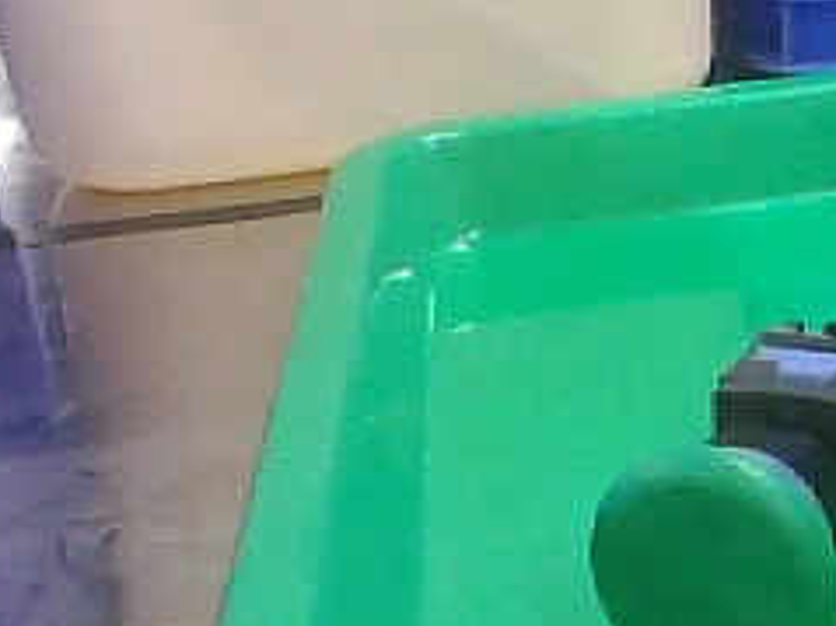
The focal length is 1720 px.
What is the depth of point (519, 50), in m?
0.532
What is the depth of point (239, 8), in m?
0.515
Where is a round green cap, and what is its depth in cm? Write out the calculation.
Location: (711, 540)
Edge pixels: (592, 556), (829, 545)
Apparent span = sqrt((829 - 592)^2 + (556 - 545)^2) = 237 px
Physical span ≈ 3.7 cm
Depth = focal length * physical span / apparent span = 1720 * 3.7 / 237 = 26.9 cm
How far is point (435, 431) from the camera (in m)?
0.366
